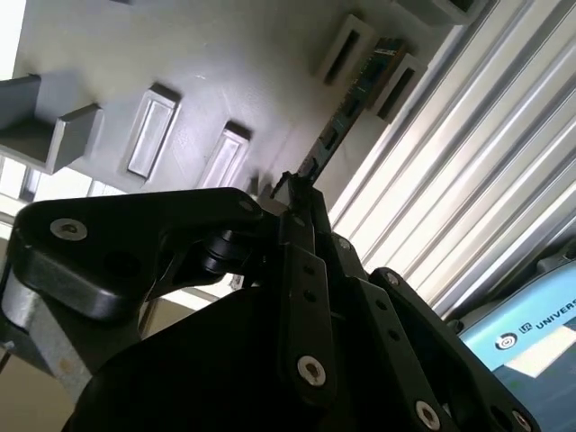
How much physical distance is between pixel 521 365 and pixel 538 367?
0.056 ft

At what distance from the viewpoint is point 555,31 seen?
0.210 m

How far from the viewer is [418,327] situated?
0.325ft

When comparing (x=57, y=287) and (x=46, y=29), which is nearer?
(x=57, y=287)

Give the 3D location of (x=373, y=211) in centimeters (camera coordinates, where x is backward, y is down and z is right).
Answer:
(-26.2, -0.2, 6.4)

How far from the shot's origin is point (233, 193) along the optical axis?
0.365 ft

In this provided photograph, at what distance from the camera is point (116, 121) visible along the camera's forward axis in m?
0.213

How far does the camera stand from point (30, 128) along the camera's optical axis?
202mm

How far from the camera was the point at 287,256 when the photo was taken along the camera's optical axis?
9.3cm

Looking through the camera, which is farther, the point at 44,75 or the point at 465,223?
the point at 465,223

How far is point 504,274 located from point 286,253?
0.275 metres

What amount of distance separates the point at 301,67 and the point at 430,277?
7.77 inches

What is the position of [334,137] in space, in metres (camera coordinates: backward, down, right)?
(-0.160, -0.035, 0.021)

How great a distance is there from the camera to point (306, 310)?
77mm

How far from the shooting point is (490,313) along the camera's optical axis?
0.896ft

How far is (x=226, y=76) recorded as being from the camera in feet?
0.673

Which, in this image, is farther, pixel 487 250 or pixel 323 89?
pixel 487 250

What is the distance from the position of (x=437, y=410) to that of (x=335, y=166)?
7.21 inches

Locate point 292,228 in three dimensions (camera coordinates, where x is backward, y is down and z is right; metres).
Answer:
(-0.113, 0.004, 0.002)

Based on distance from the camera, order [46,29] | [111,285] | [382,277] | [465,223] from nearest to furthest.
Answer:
1. [111,285]
2. [382,277]
3. [46,29]
4. [465,223]

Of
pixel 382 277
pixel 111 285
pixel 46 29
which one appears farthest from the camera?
pixel 46 29

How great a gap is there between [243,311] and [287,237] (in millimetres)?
31

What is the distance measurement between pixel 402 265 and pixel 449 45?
0.161m
